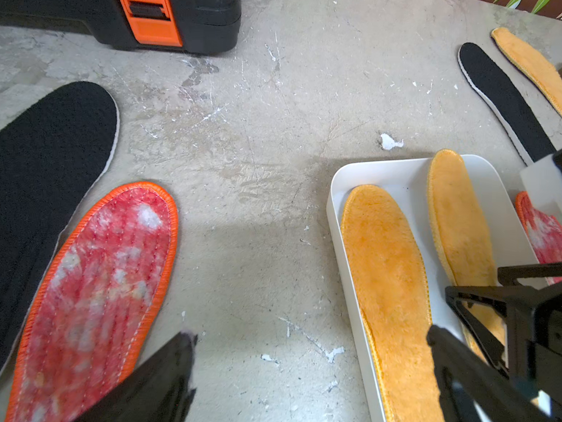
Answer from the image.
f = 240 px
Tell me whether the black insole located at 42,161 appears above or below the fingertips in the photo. Above
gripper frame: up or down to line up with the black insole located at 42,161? Up
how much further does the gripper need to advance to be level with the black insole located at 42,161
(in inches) About 4.7 inches
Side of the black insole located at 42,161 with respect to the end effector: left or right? Left
